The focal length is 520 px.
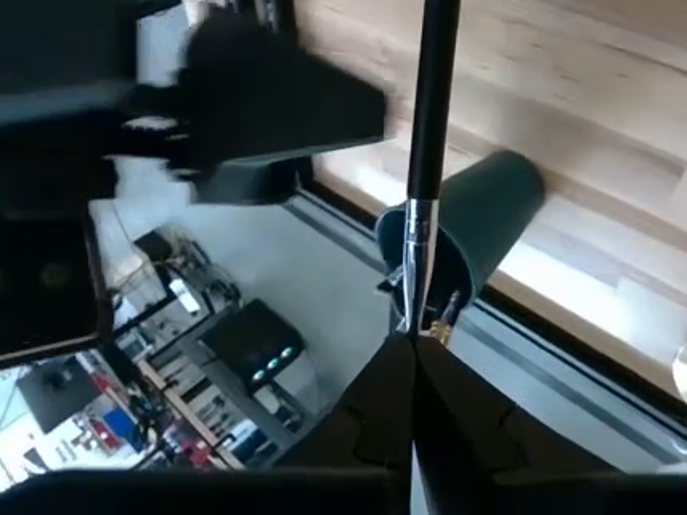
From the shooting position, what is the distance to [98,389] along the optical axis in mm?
3414

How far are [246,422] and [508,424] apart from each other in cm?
328.1

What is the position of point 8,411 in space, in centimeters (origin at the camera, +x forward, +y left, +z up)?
(374.3, 235.3, -109.1)

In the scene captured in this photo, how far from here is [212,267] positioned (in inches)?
153.03

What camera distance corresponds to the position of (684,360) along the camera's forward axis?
32.5cm

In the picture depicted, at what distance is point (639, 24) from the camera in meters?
0.260

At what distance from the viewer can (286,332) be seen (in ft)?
11.222

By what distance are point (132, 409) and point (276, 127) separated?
141.75 inches

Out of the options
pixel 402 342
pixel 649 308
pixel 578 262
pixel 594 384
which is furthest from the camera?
pixel 594 384

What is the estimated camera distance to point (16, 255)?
154 mm

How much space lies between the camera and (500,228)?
1.058 feet

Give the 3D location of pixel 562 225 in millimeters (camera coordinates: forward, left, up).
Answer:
(367, -159, 23)

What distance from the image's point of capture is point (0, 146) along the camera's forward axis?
14.0 centimetres

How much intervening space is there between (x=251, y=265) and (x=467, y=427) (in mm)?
3584

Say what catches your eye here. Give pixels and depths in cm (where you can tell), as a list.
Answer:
- thin dark brush (421,138)
- metal ferrule (411,283): 10.8 cm

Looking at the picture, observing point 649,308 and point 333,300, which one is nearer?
point 649,308

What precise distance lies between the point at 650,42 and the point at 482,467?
0.280m

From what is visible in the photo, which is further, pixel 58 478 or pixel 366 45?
pixel 366 45
